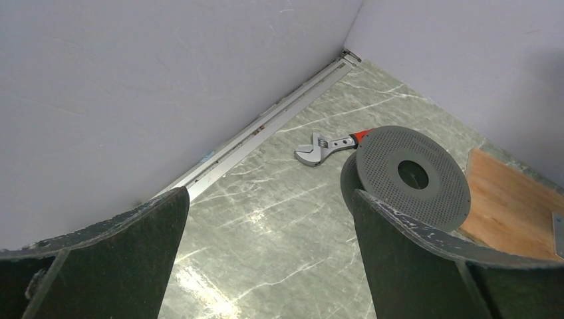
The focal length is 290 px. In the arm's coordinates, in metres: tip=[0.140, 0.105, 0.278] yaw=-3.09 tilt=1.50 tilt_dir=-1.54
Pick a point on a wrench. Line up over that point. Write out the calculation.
Wrench: pixel (312, 153)
Going straight down, the gripper lands at: (225, 292)
Offset right in the picture ≈ 0.123 m
Offset up in the picture ≈ 0.230 m
Picture right, in the arm's axes = (cos(yaw), sin(yaw)) = (cos(-3.09), sin(-3.09)) = (-0.999, -0.052)
Picture up, in the arm's axes = (-sin(yaw), cos(yaw)) = (0.052, -0.999)
Move = offset right * picture right + offset up * picture up = 0.123 * (-0.999, -0.052) + 0.230 * (0.052, -0.999) = (-0.111, -0.236) m
New position = tip + move = (0.140, 0.105) + (-0.111, -0.236) = (0.029, -0.131) m
Length of the move = sqrt((-0.111)^2 + (-0.236)^2) = 0.261 m
Already lined up (within 0.02 m)? 0.261 >= 0.02, so no
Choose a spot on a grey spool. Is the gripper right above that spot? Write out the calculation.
Grey spool: pixel (410, 172)
Going straight down, the gripper lands at: (225, 292)
Offset right in the picture ≈ 0.283 m
Offset up in the picture ≈ 0.194 m
Picture right, in the arm's axes = (cos(yaw), sin(yaw)) = (cos(-3.09), sin(-3.09)) = (-0.999, -0.052)
Picture up, in the arm's axes = (-sin(yaw), cos(yaw)) = (0.052, -0.999)
Move = offset right * picture right + offset up * picture up = 0.283 * (-0.999, -0.052) + 0.194 * (0.052, -0.999) = (-0.273, -0.209) m
New position = tip + move = (0.140, 0.105) + (-0.273, -0.209) = (-0.133, -0.104) m
Length of the move = sqrt((-0.273)^2 + (-0.209)^2) = 0.344 m
Lined up (within 0.02 m)? 0.344 >= 0.02, so no
